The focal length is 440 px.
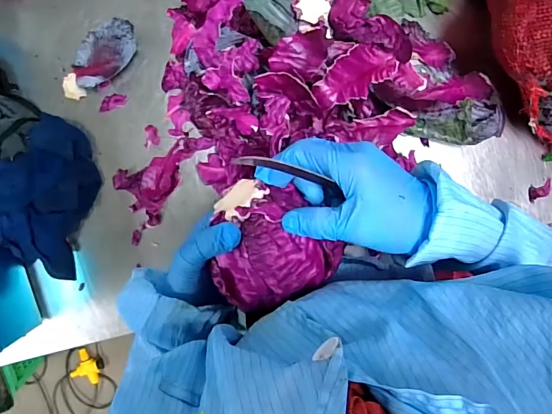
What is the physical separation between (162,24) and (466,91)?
394 millimetres

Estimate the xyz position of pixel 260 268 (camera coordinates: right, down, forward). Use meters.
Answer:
(-0.012, 0.046, 0.331)

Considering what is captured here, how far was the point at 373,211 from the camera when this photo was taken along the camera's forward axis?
11.66 inches

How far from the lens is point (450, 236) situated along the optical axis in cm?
28.6

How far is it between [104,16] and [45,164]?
217 millimetres

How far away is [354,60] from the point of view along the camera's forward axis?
489mm

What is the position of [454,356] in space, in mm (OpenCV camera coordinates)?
(102, 76, 220)

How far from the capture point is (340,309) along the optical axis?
0.939 feet

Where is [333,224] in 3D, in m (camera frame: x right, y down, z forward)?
(0.040, 0.011, 0.305)

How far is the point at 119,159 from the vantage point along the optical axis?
1.771 feet

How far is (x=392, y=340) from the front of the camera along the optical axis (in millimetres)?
231

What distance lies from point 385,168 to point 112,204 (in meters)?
0.371

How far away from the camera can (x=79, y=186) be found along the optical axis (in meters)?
0.504

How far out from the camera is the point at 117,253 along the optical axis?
548 mm

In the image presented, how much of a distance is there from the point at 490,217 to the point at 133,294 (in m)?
0.290

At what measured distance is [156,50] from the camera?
1.750 ft
